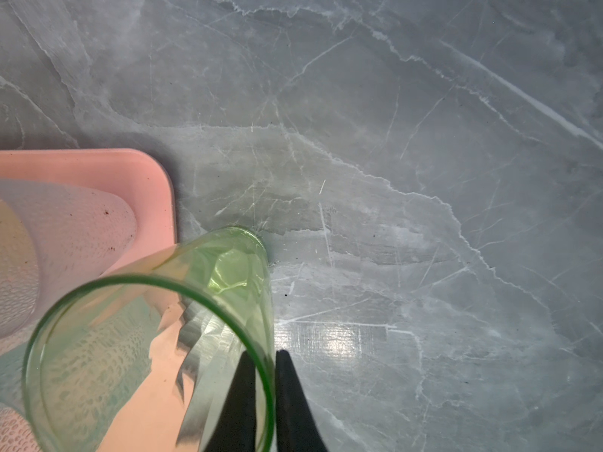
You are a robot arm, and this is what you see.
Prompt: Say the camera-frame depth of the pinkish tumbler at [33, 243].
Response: 4.1 inches

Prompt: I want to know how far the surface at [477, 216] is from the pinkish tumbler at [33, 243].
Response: 11.3 inches

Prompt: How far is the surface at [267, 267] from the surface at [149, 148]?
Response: 5.3 inches

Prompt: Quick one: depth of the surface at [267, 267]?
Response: 8.4 inches

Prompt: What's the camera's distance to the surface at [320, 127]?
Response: 7.9 inches

